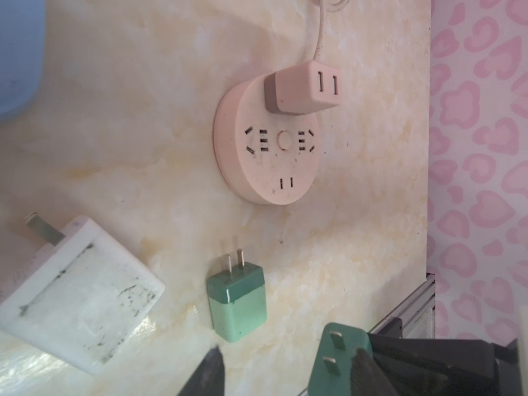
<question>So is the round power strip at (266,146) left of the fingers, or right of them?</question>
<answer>Left, I think.</answer>
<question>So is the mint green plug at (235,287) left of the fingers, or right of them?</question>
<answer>Left, I think.</answer>
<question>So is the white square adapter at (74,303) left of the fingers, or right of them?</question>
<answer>Left, I think.</answer>
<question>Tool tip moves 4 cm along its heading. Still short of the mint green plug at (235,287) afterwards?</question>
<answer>Yep.</answer>
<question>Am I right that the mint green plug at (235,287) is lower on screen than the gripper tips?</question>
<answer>Nope.</answer>
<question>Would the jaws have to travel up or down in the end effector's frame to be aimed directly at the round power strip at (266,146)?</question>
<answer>It's up in the gripper's frame.</answer>
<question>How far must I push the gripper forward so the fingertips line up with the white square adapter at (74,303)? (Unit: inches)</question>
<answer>About 1.5 in.</answer>
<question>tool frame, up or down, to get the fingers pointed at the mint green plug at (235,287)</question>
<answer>It's down.</answer>
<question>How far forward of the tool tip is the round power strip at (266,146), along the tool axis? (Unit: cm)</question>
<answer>Estimated 15.4 cm.</answer>
